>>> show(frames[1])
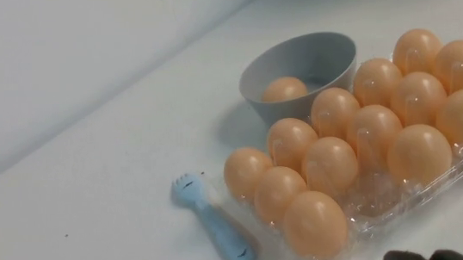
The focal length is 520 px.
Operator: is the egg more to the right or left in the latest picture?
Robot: Right
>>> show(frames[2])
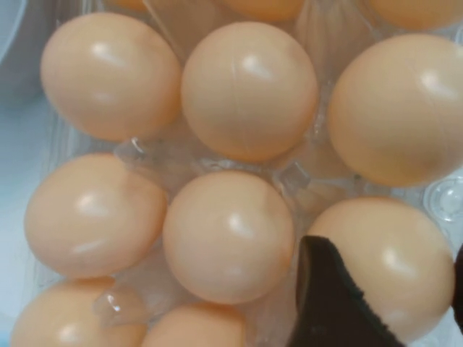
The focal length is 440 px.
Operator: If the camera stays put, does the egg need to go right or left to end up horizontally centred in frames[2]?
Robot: Right
